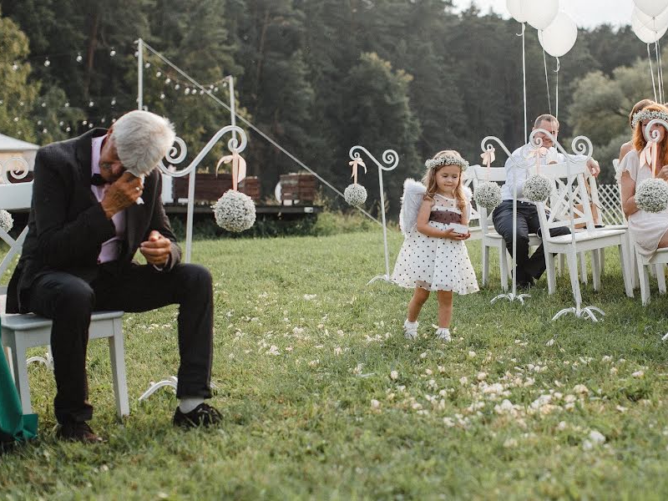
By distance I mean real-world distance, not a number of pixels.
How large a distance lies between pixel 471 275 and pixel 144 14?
2500 cm

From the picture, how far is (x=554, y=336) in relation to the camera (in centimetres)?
448

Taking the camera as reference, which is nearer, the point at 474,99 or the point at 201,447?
the point at 201,447

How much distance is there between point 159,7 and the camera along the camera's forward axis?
1150 inches

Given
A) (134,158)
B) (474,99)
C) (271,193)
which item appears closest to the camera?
(134,158)

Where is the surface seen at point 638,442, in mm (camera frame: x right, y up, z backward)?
(1084, -683, -2725)

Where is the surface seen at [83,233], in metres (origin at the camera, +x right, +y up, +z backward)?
(-0.97, 0.07, -2.96)

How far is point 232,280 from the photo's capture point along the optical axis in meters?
7.47

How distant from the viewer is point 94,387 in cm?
392

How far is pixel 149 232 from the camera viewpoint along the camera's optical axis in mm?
3363

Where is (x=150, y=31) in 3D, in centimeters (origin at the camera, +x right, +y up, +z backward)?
(-677, 810, -2837)

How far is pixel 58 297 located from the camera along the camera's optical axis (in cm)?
291

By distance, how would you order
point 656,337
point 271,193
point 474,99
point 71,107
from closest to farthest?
point 656,337 → point 71,107 → point 271,193 → point 474,99

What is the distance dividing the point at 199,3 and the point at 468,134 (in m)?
17.2

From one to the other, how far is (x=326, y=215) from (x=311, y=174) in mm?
1046

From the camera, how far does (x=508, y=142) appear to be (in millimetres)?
42094

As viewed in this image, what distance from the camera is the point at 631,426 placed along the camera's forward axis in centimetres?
286

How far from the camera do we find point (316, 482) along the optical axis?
8.22ft

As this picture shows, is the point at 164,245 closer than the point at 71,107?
Yes

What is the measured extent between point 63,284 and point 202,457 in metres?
0.85

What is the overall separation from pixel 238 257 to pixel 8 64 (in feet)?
44.9

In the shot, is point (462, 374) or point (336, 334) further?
point (336, 334)

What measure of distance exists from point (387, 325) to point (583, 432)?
232 centimetres
